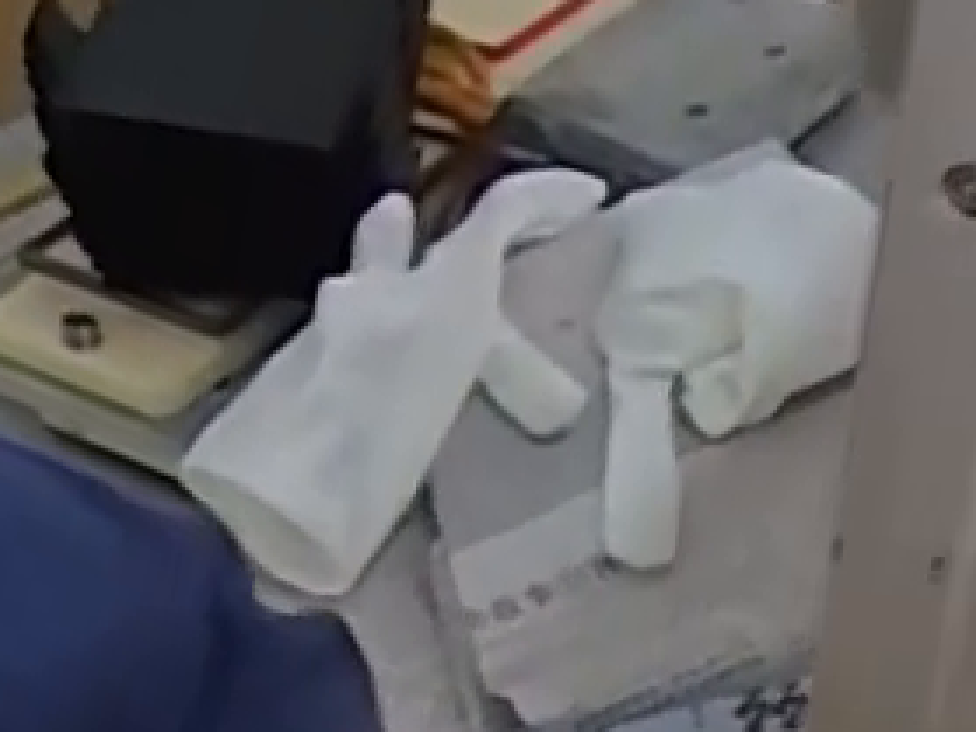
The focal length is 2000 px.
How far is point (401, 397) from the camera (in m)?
0.545
